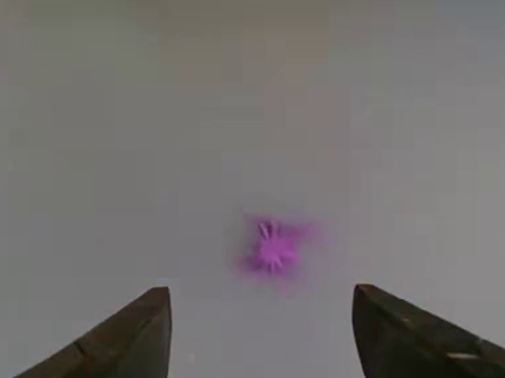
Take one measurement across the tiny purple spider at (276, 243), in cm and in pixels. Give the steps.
Actual span ≈ 2.0 cm
Endpoints: (270, 275), (281, 222)
Apparent span = √((281 − 270)² + (275 − 222)²) = 54 px
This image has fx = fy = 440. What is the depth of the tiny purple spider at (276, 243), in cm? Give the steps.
Depth = focal length × actual span / apparent span = 440 × 2.0 / 54 = 16.3 cm
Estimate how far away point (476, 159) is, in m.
0.163
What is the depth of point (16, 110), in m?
0.134
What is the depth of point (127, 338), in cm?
7.6
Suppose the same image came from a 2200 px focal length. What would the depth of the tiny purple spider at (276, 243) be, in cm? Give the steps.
Depth = focal length × actual span / apparent span = 2200 × 2.0 / 54 = 81.5 cm
